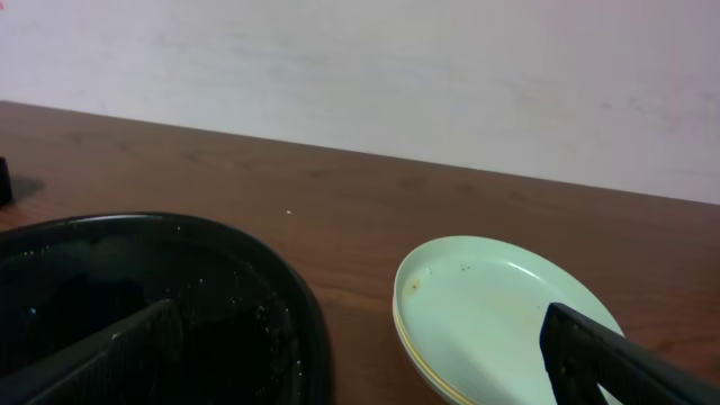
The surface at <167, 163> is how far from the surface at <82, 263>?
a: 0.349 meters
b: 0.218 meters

b

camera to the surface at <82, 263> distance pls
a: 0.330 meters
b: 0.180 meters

a

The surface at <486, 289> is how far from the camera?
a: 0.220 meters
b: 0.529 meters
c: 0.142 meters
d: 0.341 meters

d

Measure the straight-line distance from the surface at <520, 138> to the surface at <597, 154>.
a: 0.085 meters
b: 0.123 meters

b

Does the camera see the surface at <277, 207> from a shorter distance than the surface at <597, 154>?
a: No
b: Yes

b

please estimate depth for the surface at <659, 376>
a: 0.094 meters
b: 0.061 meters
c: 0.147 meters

b

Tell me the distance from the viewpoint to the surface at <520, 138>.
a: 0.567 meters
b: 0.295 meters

a

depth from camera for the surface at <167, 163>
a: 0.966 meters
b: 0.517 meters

b

